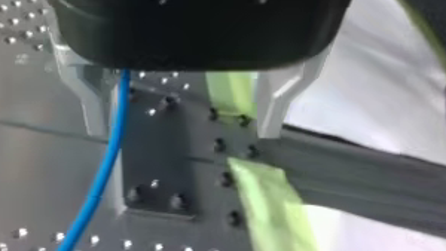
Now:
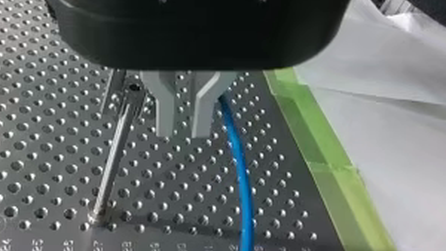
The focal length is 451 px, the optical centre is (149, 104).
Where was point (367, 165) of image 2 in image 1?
hidden
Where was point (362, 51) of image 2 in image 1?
out of view
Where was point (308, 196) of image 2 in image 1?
hidden
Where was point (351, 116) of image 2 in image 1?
hidden
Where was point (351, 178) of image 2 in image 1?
hidden
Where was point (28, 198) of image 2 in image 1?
out of view
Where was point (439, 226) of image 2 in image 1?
[307, 107]
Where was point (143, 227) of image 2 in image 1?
[14, 40]
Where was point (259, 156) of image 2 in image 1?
hidden
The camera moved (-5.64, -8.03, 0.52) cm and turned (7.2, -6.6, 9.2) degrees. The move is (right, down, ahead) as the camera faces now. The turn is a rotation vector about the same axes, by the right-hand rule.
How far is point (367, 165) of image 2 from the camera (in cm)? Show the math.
Match in image 1: hidden, so can't triangulate
Depth by eye ≈ 43.6 cm
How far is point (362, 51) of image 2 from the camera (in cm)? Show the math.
Match in image 1: out of view, so can't triangulate
Depth by eye ≈ 63.0 cm
